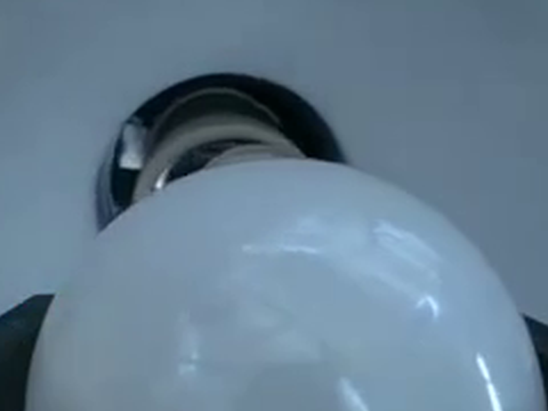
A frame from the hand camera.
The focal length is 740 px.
Let me know whether pixel (172, 359) is farther from the camera than 5.8 centimetres. Write 1 for yes and 0 for no.
1
Let me know whether pixel (339, 197) is farther from the camera than 10 centimetres. Write 1 for yes and 0 for no.
0
Let me know whether pixel (416, 329) is farther from the camera than 3 centimetres. Write 1 for yes and 0 for no.
1
Let me know whether the lightbulb at (286, 380) is farther from the camera than 3.1 centimetres. Write 1 for yes and 0 for no.
1
Let me know whether pixel (39, 341) is farther from the camera than 20 centimetres. Write 1 for yes and 0 for no.
0
Let me know whether pixel (336, 190) is farther from the camera than 20 centimetres. Write 1 for yes and 0 for no.
0
